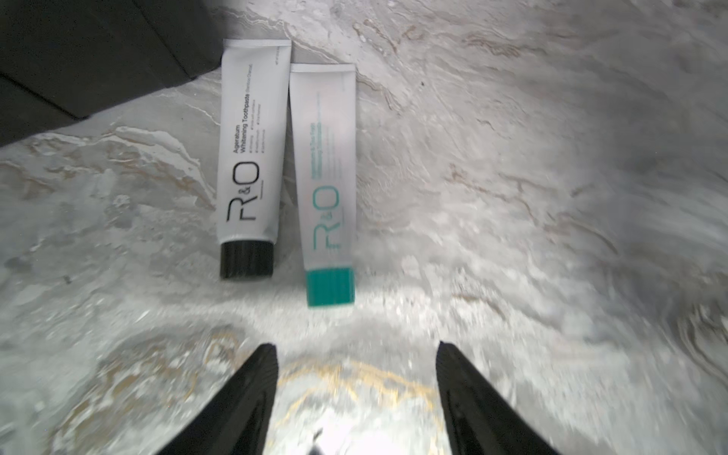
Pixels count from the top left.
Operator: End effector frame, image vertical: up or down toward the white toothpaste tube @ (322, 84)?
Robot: up
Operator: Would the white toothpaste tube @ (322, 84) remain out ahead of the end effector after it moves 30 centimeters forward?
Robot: no
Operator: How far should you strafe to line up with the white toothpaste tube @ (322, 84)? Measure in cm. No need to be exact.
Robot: left by 3 centimeters
